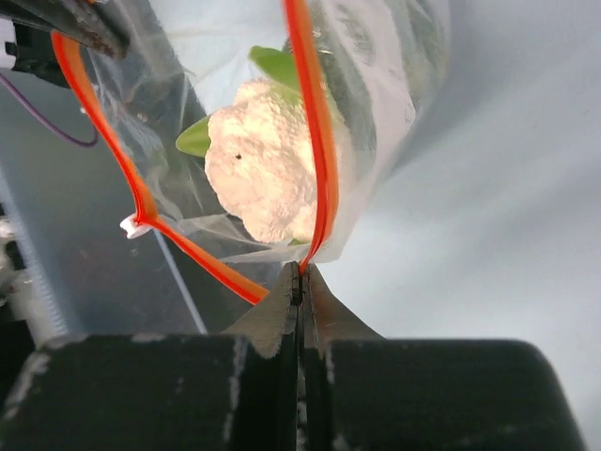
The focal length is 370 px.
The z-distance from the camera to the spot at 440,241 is thirty-five centimetres.
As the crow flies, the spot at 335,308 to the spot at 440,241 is twenty-eight centimetres.
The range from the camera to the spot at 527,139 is thirty-one centimetres.
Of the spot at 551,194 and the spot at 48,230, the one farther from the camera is the spot at 48,230.
